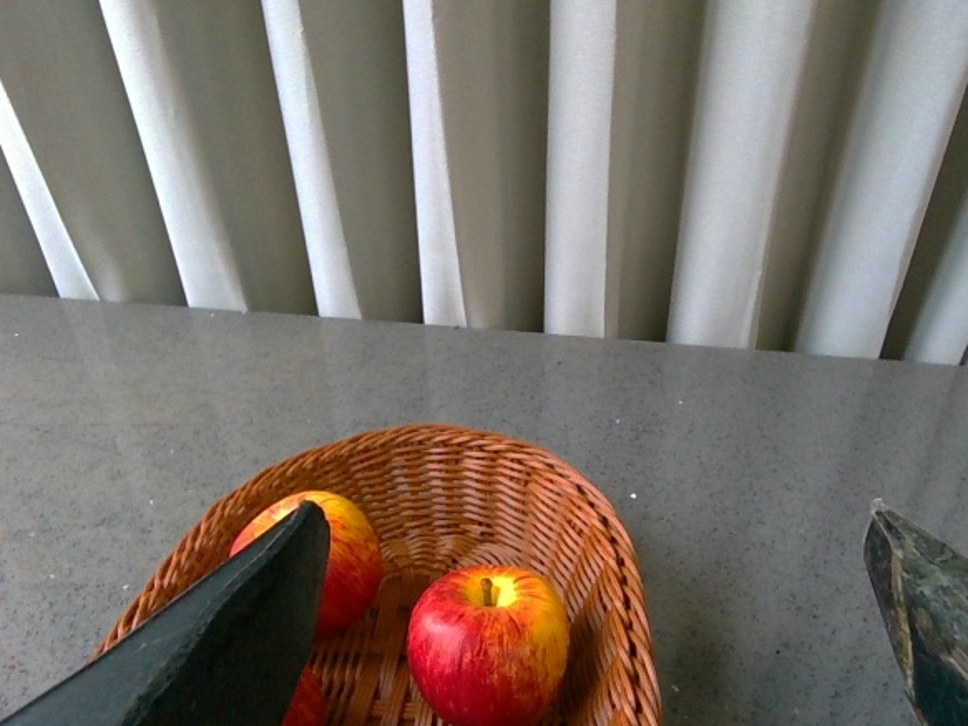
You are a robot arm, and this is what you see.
The left-right offset of the wicker basket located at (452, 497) with respect to the end effector is 5.6 cm left.
Moving straight along its axis, the tool tip reaches the level of the wicker basket after 24.6 cm.
